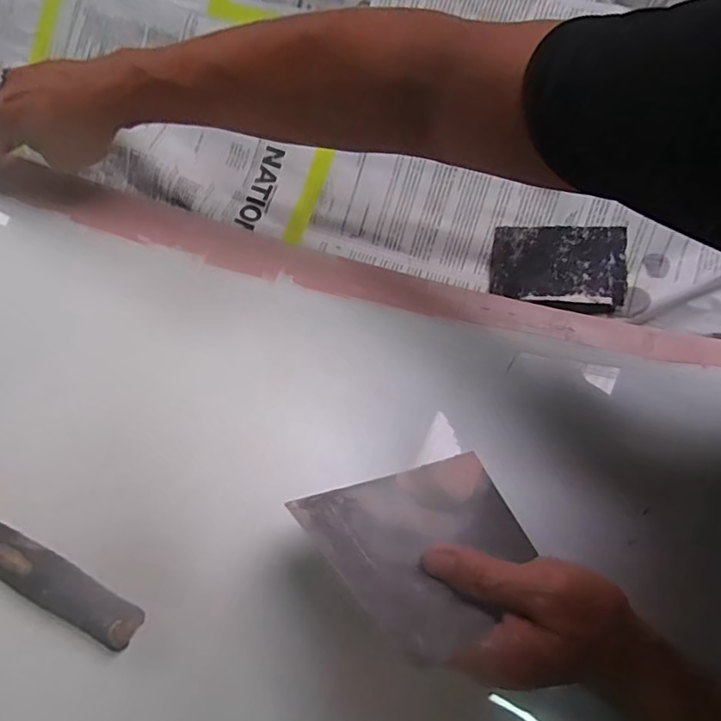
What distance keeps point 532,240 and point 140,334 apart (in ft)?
1.124

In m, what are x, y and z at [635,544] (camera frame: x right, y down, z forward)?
(0.182, 0.122, 0.338)

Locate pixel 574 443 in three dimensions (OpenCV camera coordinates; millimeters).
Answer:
(156, 61, 375)

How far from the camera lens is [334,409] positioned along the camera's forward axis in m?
0.383

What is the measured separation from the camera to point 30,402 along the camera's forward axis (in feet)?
1.202

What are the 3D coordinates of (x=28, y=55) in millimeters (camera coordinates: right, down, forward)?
(-336, -308, 536)

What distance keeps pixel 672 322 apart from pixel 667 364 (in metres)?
0.108

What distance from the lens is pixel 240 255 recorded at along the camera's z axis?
424 mm

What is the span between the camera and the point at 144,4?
52.0 cm

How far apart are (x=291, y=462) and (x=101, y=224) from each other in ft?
0.837

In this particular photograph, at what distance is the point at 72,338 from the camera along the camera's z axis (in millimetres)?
393

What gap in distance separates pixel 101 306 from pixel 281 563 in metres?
0.241

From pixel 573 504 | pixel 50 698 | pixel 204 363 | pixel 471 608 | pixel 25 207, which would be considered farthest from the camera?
pixel 25 207

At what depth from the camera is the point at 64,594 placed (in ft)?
0.950

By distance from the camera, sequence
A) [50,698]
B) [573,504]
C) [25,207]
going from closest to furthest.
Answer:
[50,698] → [573,504] → [25,207]

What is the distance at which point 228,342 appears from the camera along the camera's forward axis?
39.9cm

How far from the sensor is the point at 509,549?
29.7 cm

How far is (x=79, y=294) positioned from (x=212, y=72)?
195mm

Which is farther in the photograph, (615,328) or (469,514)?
(615,328)

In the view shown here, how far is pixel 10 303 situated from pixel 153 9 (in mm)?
332

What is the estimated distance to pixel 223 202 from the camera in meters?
0.499

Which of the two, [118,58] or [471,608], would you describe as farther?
[118,58]

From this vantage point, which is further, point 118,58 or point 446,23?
point 118,58
